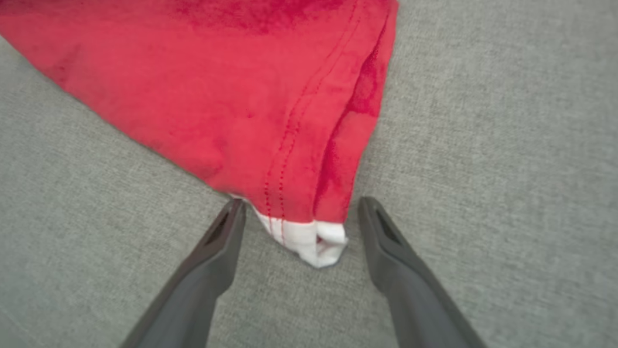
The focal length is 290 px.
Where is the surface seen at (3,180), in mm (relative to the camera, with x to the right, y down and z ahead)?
(-166, 3, 141)

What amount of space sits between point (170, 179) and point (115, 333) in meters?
0.062

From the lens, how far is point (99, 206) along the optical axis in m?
0.123

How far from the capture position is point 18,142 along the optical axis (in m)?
0.151

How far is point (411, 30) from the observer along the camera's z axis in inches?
5.76

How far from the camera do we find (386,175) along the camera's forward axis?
4.29 inches

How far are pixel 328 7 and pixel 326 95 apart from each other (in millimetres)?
58

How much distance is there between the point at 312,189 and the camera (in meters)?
0.091

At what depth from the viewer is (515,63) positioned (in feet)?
0.420

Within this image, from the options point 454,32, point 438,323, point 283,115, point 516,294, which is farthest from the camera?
point 454,32

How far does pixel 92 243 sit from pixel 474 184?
153 mm

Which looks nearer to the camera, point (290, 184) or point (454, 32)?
point (290, 184)

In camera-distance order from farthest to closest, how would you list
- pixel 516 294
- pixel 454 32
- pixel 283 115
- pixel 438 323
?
pixel 454 32, pixel 283 115, pixel 516 294, pixel 438 323

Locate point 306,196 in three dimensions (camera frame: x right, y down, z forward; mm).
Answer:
(-1, 7, 91)

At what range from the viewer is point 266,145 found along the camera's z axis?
0.340ft

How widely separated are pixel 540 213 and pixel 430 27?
0.100 m

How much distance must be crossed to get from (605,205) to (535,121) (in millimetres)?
36

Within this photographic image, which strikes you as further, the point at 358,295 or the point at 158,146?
the point at 158,146

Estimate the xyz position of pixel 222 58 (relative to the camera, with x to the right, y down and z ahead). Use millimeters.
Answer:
(-42, -55, 139)

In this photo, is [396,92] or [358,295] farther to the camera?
[396,92]

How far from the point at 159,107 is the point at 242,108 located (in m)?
0.042

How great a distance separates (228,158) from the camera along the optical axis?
0.108 meters

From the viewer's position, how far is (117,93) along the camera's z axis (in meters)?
0.138
